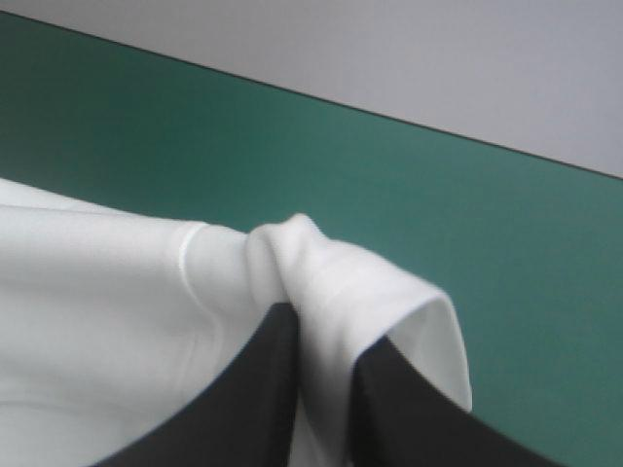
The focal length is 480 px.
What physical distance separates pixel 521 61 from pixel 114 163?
30.7 centimetres

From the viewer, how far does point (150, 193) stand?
11.53 inches

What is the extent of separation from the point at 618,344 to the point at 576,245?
6.0 cm

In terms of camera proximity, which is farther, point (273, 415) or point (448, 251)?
point (448, 251)

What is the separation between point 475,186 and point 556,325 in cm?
9.5

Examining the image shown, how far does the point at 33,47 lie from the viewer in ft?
1.130

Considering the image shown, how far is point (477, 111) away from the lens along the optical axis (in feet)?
1.139

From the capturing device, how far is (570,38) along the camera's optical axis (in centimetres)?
39.0

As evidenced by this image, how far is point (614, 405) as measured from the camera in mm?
249

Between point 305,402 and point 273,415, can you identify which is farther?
point 305,402

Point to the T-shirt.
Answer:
[321,283]

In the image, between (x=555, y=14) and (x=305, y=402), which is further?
(x=555, y=14)

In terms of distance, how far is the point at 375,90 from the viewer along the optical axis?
0.351 meters

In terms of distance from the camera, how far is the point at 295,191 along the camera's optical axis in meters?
0.300

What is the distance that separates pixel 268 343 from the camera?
0.096 metres

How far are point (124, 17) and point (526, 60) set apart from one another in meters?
0.311

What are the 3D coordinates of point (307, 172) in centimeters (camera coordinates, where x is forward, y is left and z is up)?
(30.8, 0.2, 2.4)

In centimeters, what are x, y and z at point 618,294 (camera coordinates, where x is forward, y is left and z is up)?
(27.9, -17.7, -4.8)
